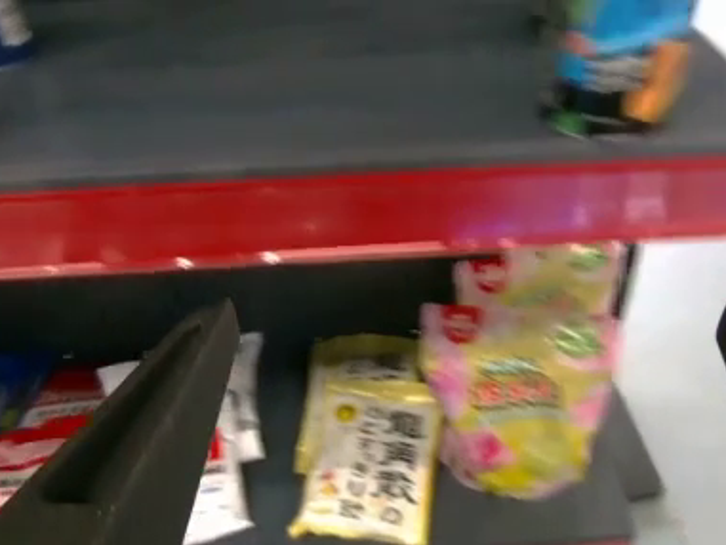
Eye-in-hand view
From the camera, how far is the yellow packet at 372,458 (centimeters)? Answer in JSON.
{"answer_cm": 66.0}

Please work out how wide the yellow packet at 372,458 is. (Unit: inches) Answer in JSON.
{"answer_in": 4.6}

